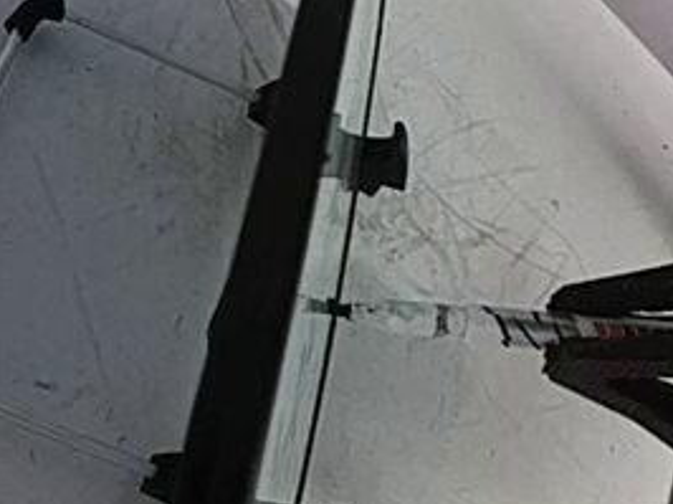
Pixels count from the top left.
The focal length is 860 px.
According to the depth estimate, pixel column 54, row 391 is 26.0 centimetres from the camera.
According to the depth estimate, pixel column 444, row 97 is 43.3 centimetres from the camera.
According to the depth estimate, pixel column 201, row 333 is 29.9 centimetres from the camera.
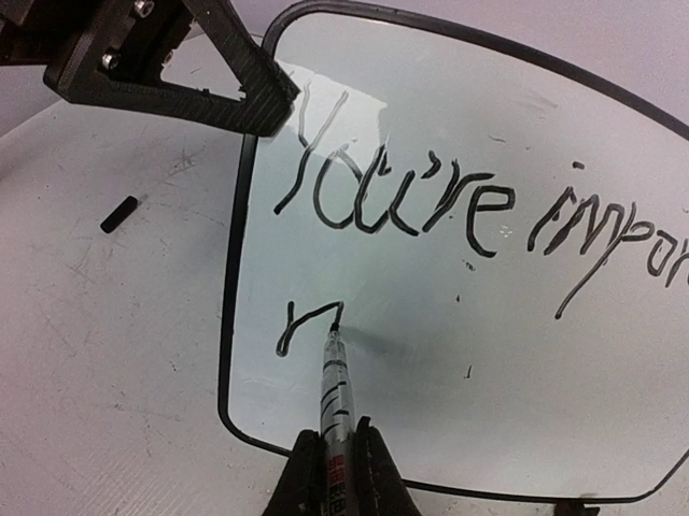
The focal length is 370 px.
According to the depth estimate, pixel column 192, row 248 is 28.8 centimetres from the camera.
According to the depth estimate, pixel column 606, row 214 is 11.5 centimetres from the camera.
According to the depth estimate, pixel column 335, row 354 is 13.0 centimetres from the camera.
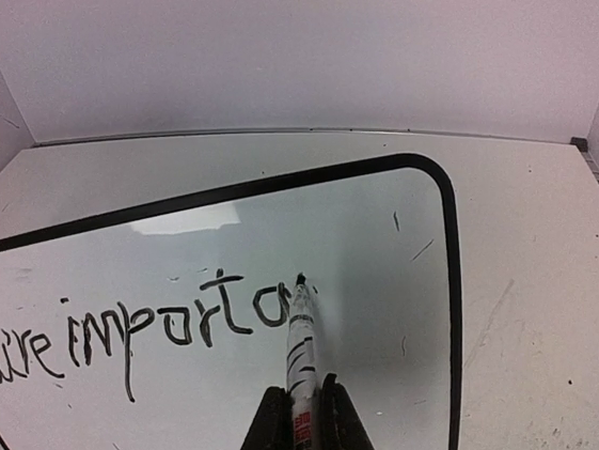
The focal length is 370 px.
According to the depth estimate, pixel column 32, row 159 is 65.1 centimetres from the camera.
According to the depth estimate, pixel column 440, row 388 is 15.7 centimetres from the camera.
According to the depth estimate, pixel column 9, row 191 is 57.1 centimetres from the camera.
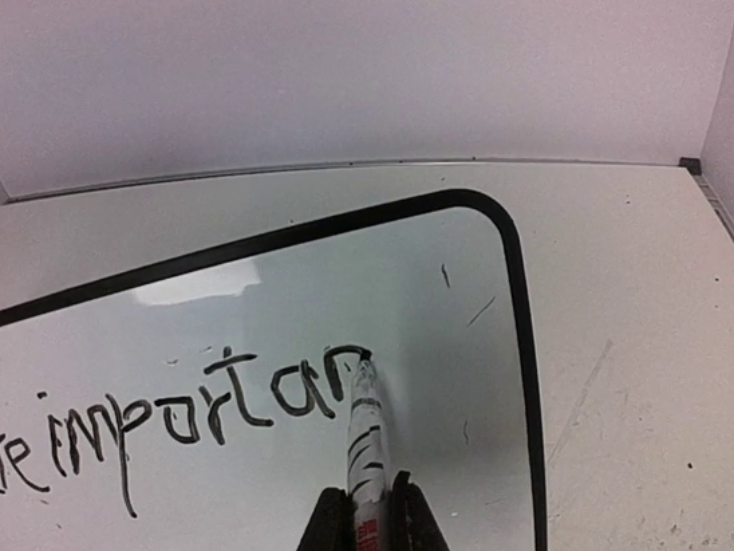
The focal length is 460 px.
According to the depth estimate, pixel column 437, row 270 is 14.3 centimetres from the camera.
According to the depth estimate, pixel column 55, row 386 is 14.1 centimetres from the camera.
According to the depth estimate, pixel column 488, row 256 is 14.3 centimetres from the camera.
